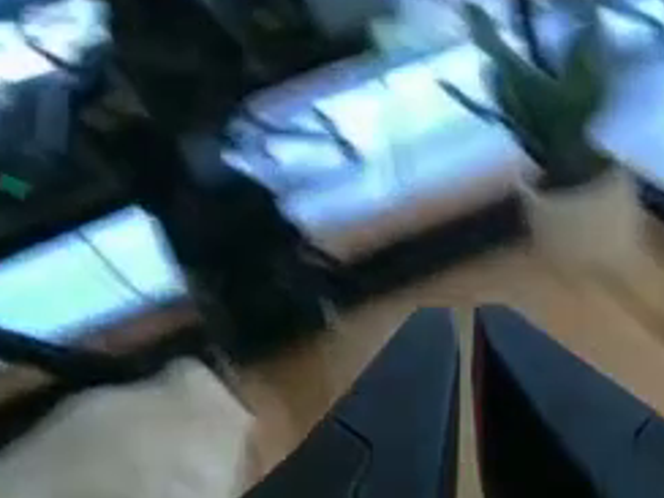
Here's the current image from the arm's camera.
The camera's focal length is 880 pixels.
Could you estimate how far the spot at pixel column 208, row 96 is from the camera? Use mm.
around 618 mm
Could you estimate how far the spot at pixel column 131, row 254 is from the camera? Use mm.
around 1146 mm
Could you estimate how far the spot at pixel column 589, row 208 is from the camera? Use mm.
around 777 mm
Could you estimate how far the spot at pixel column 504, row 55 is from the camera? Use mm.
around 772 mm
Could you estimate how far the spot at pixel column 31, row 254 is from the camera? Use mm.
around 1229 mm
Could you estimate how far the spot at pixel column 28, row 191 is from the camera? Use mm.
around 1282 mm
